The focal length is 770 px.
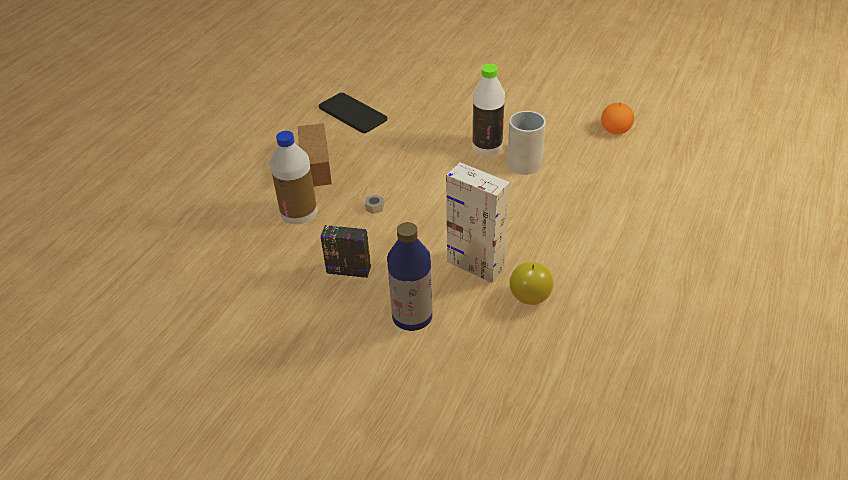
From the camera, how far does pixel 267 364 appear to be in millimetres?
1183

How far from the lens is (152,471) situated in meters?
1.055

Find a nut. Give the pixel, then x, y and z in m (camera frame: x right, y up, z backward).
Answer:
[374, 204], at (-0.091, 0.065, -1.424)

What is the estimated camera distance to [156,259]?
1.360 m

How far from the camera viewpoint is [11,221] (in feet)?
4.744

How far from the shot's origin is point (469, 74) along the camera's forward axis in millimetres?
1776

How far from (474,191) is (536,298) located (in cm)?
19.7

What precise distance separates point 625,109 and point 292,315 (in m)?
0.785

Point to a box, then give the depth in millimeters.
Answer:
(346,251), 1275 millimeters

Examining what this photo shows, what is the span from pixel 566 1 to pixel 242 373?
1.352 metres

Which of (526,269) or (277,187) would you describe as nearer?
(526,269)

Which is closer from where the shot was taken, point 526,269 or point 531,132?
point 526,269

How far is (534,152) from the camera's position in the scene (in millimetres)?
1468

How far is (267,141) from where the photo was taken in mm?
1608

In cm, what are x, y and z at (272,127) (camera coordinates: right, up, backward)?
(-32.2, 23.9, -164.4)

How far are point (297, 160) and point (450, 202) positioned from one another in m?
0.290

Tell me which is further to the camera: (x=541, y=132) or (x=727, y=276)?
(x=541, y=132)

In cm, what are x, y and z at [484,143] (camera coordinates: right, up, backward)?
(12.0, 19.1, -153.2)

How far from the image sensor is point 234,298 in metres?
1.286
